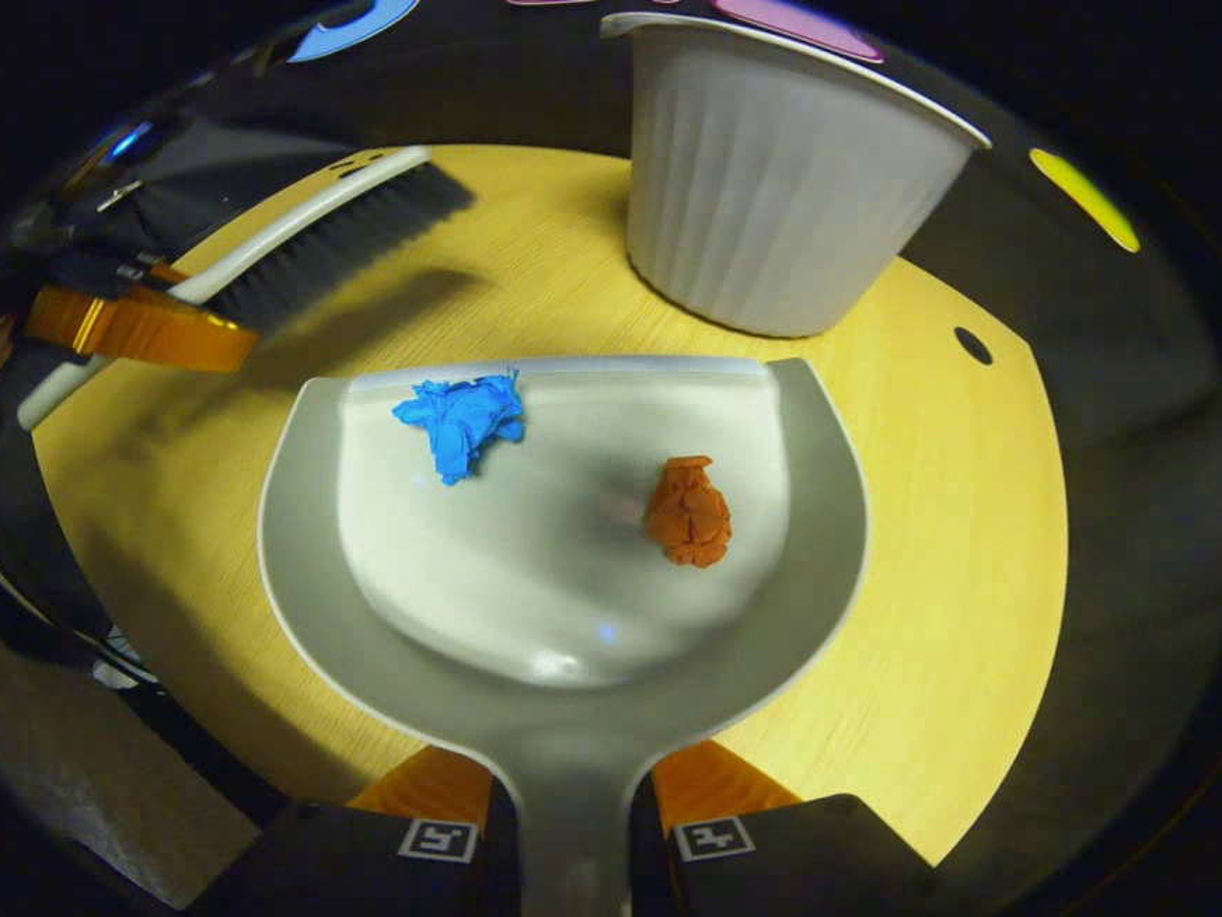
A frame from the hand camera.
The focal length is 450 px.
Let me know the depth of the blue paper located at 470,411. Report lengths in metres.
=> 0.167 metres
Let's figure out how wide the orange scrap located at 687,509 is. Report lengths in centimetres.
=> 3.0 centimetres
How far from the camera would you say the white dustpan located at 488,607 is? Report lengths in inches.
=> 6.4 inches
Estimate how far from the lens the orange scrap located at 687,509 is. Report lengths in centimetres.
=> 16.3 centimetres
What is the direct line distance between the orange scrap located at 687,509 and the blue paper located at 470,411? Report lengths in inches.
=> 3.6 inches
